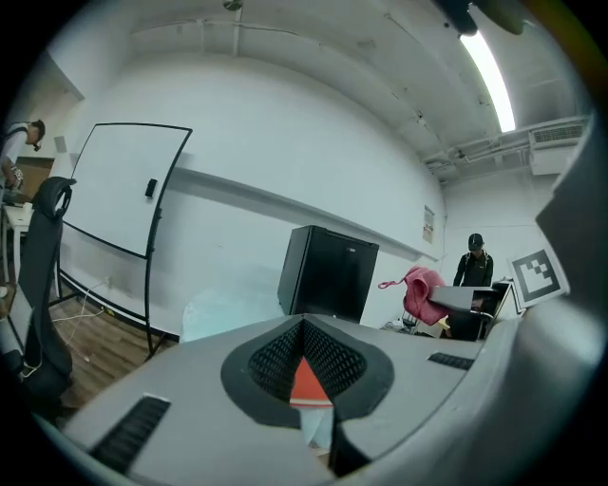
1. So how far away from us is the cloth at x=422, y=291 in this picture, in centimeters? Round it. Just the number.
18
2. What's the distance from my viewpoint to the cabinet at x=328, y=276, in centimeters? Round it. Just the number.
62
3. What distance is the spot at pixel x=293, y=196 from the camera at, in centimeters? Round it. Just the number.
108
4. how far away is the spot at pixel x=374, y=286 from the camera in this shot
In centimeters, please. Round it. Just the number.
159
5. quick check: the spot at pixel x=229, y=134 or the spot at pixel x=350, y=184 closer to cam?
spot at pixel x=229, y=134
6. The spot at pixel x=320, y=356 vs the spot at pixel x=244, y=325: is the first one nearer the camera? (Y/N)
Y
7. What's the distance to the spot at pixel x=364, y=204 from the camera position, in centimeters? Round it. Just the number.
133
